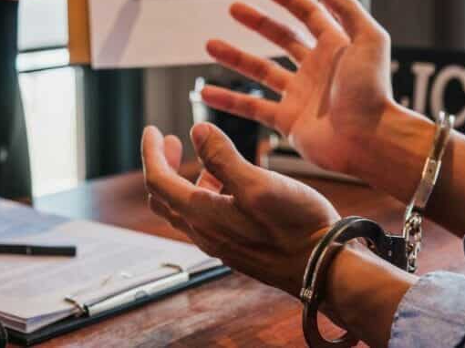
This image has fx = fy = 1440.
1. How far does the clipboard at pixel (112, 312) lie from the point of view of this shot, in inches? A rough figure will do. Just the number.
43
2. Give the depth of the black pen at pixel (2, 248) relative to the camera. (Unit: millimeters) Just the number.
1201
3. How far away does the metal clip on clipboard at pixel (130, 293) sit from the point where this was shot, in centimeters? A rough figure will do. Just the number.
111
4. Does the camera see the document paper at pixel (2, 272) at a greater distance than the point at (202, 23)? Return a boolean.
false
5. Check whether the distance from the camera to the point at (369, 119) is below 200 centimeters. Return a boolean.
true
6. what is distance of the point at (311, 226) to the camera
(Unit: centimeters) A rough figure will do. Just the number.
99
